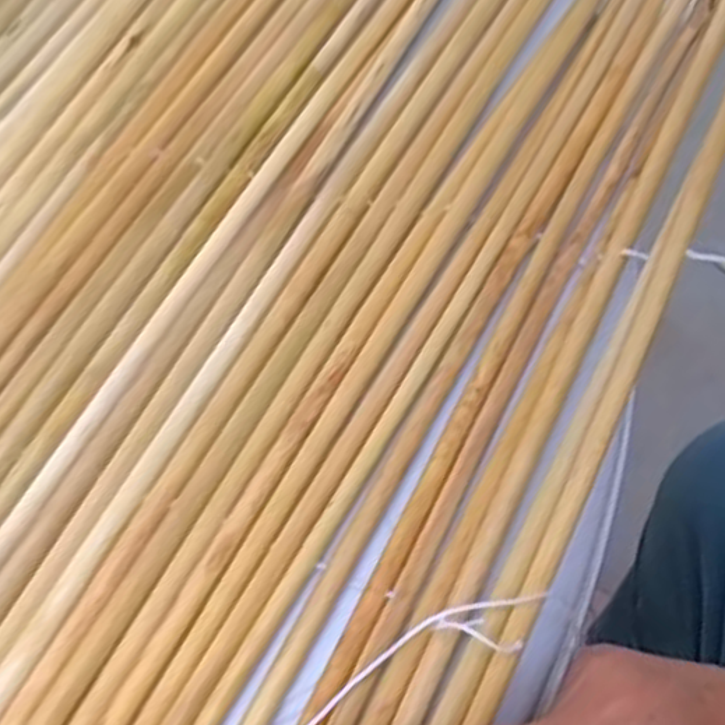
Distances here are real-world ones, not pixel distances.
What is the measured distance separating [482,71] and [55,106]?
0.154 meters

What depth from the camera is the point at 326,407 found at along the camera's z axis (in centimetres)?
30.8

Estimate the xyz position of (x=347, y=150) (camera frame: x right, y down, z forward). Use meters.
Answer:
(-0.005, -0.074, 0.358)

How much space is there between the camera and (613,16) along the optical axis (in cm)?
38.2

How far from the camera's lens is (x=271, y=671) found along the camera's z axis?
10.66 inches

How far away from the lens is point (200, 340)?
322mm

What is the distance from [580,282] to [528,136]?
6.4 cm

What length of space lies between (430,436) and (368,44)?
163 millimetres

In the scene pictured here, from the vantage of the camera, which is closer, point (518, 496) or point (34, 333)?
point (518, 496)

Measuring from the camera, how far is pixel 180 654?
0.273 meters

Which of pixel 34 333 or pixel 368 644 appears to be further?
pixel 34 333

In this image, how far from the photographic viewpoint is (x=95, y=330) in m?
0.326

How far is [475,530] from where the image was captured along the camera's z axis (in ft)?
0.930

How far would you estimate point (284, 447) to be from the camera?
30.2 centimetres

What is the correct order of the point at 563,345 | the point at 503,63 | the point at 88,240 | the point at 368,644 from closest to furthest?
1. the point at 368,644
2. the point at 563,345
3. the point at 88,240
4. the point at 503,63

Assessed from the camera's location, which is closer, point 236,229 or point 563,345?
point 563,345

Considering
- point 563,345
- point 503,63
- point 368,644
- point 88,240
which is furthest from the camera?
point 503,63

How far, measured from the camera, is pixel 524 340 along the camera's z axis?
31.7 cm

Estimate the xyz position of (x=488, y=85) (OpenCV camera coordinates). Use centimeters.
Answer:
(4.7, -10.2, 37.4)

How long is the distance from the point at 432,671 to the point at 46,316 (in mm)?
167

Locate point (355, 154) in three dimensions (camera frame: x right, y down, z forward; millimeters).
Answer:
(-2, -73, 357)

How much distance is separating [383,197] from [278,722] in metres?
0.178

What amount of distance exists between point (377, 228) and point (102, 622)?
154 mm
